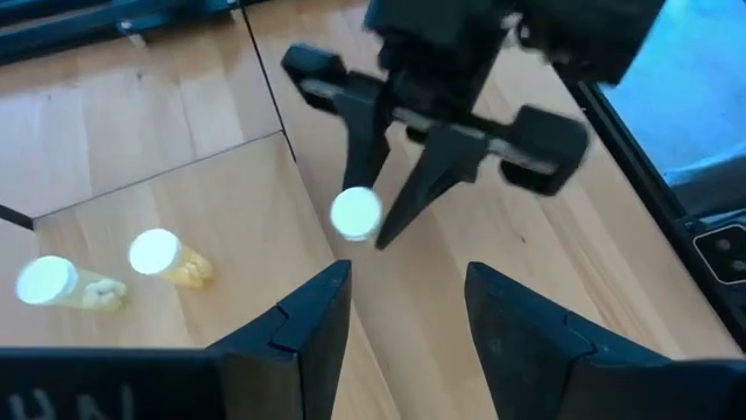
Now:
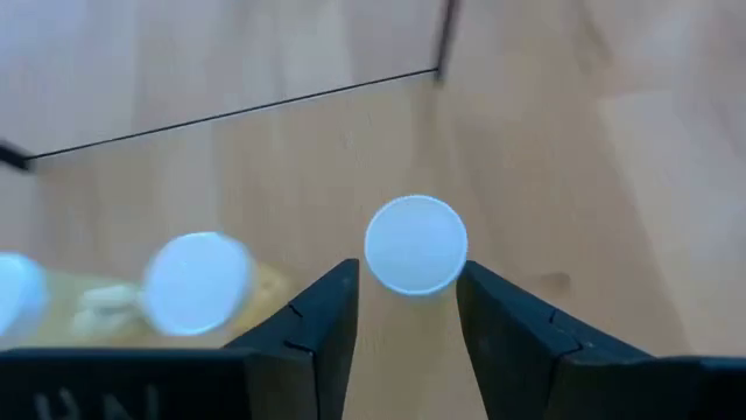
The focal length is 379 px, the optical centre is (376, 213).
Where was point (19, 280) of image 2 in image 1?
[65, 265]
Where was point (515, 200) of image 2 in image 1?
hidden
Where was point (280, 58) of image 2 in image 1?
[193, 129]
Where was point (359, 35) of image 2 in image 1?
[246, 107]
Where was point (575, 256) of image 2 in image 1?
hidden
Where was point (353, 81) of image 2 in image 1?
[244, 138]
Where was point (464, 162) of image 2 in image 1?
[321, 180]
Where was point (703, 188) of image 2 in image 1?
hidden
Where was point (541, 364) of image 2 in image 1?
on the gripper
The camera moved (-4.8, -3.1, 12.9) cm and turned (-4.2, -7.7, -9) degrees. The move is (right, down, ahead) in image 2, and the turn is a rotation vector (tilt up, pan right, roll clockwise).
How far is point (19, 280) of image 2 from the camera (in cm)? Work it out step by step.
Match in image 1: (65, 265)
Lens distortion: small
Without the rotation = (65, 265) rotated by (4.2, 7.7, 9) degrees = (141, 193)
Shift in x = 141 - 19 = 122 px
Pixels from centre = 141 - 376 = -235 px
Depth = (focal length * move right - pixels from centre * move ahead) / shift = (379 * (-4.8) - (-235) * 12.9) / 122 = (-1819.2 - (-3031.5)) / 122 = 1212.3 / 122 = 9.9 cm
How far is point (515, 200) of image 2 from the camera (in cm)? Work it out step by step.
Match in image 1: hidden, so can't triangulate
Depth by eye ≈ 21.2 cm
